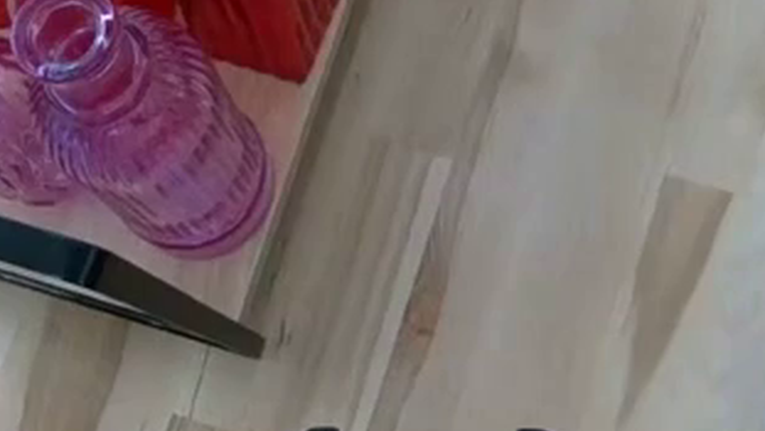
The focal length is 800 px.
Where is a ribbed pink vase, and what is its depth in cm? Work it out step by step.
Position in the image: (153, 139)
Edge pixels: (66, 168), (213, 69)
Apparent size = √((213 − 66)² + (168 − 69)²) = 177 px
True size ≈ 5.5 cm
Distance = focal length × true size ÷ apparent size = 800 × 5.5 ÷ 177 = 24.9 cm
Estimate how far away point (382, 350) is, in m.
0.365
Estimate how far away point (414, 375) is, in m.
0.362
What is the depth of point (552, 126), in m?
0.373
